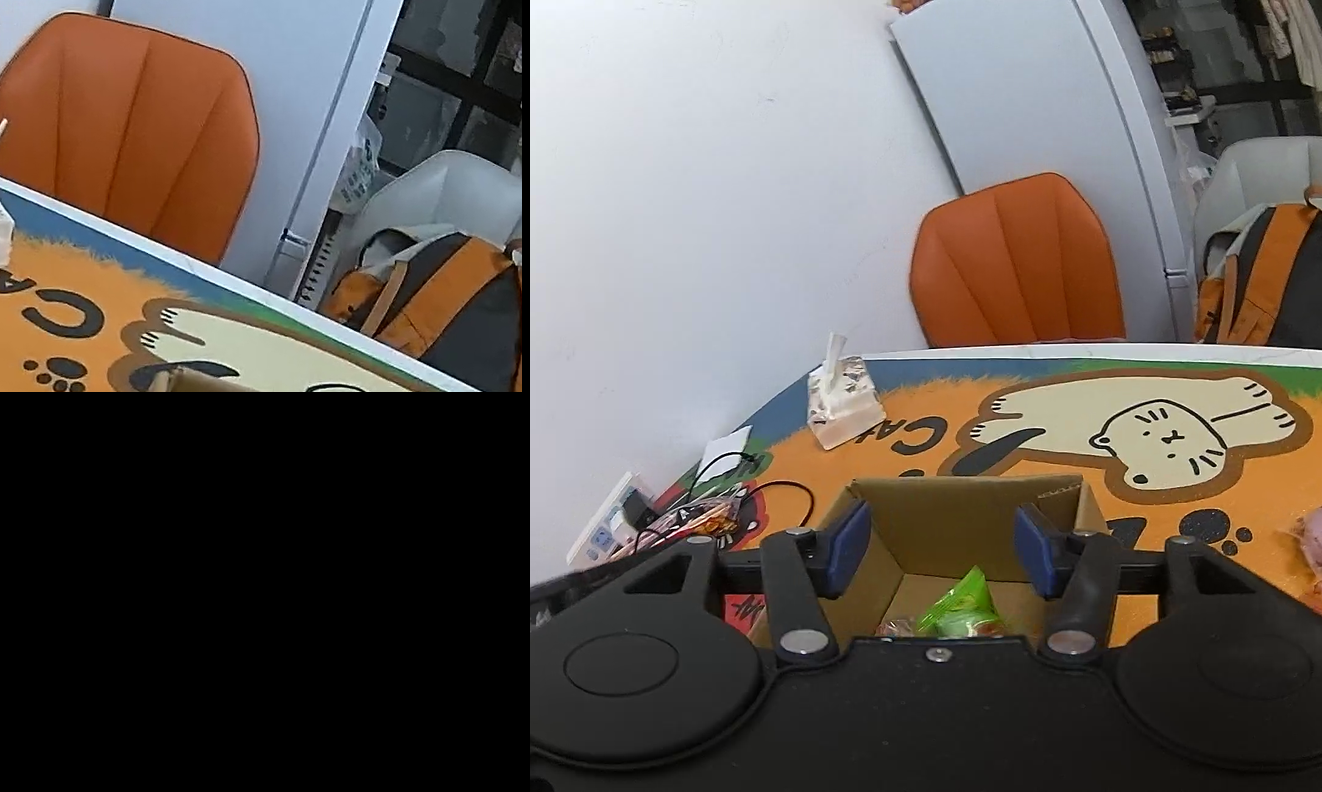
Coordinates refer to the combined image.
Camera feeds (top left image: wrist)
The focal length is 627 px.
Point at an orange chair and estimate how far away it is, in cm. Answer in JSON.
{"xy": [129, 127], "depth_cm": 109.2}
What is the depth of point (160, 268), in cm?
60.9
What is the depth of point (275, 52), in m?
1.09
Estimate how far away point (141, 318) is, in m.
0.52
